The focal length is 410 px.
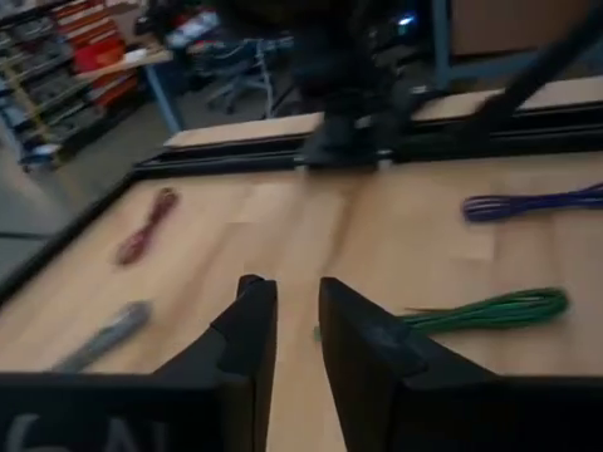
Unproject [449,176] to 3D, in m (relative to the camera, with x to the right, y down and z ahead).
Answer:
(0.158, -0.053, 0.452)

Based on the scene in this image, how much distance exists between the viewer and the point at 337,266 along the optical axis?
0.377 meters

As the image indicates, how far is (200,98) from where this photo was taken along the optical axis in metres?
3.977

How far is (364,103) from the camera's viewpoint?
1.610 feet

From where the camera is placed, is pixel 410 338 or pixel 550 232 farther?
pixel 550 232

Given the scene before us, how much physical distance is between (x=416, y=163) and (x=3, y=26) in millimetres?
4269

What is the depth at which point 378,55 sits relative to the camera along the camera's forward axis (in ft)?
1.638

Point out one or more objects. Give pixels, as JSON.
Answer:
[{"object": "green cable", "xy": [490, 312]}]

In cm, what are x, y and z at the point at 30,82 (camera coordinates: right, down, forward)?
(-255.1, -135.9, 361.5)

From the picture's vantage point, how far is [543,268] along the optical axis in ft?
1.057

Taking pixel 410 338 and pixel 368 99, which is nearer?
pixel 410 338

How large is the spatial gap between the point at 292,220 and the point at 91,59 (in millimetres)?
2667

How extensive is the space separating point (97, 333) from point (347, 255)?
25.4 cm

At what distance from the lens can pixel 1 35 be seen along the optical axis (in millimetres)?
3334

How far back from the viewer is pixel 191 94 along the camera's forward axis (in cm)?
413.4

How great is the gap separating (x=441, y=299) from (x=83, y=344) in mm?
326

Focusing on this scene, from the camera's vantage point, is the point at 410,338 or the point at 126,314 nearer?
the point at 410,338

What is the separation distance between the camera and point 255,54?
326.4 cm
